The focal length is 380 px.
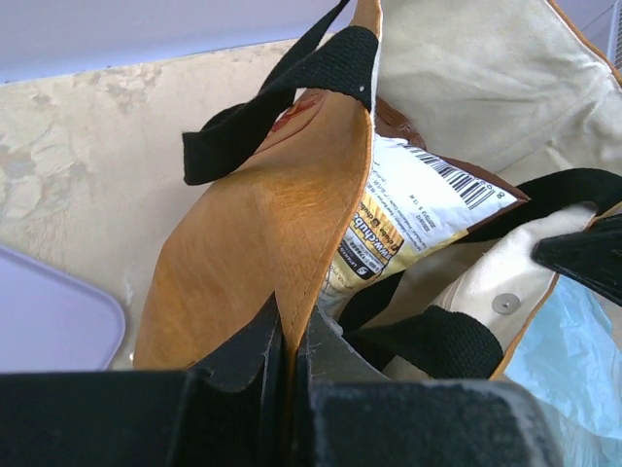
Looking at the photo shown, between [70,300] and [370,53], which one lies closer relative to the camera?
[370,53]

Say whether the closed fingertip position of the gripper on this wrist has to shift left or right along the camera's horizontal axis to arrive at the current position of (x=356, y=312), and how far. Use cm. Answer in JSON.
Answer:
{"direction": "right", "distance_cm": 3.5}

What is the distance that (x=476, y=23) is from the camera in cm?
24.0

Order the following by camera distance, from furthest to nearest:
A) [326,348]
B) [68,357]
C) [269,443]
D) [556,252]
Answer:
1. [68,357]
2. [556,252]
3. [326,348]
4. [269,443]

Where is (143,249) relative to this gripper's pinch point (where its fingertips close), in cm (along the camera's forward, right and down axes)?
(21.0, -15.7, -1.2)

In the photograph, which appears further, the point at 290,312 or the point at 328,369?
the point at 290,312

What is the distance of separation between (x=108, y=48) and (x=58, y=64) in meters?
0.05

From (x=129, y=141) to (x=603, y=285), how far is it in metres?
0.41

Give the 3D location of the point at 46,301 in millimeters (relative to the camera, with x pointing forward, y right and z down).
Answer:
(308, -223, 53)

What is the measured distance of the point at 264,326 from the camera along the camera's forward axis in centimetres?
10.3

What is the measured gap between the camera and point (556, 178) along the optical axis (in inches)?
9.28

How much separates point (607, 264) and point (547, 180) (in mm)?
64

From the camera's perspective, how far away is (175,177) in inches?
15.55

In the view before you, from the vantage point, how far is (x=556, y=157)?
0.26 metres

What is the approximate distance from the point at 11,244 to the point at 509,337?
15.06 inches

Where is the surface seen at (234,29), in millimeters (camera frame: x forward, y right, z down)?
(477, -105, -262)

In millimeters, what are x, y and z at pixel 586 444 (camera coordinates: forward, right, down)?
(412, 296, 228)

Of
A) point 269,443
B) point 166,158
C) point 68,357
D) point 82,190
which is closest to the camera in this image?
point 269,443

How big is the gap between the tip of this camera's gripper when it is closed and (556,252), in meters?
0.16

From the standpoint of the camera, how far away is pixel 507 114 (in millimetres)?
261

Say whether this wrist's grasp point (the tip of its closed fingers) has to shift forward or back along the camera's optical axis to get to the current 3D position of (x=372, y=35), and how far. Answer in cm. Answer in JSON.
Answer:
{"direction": "back", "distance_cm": 2.1}

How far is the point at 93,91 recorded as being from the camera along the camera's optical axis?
390 mm

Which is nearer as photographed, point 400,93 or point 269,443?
point 269,443

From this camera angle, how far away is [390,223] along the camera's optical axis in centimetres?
21.7

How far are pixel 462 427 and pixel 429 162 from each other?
21.1 centimetres

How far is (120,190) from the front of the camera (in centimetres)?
36.8

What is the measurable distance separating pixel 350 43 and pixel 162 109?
35.2 cm
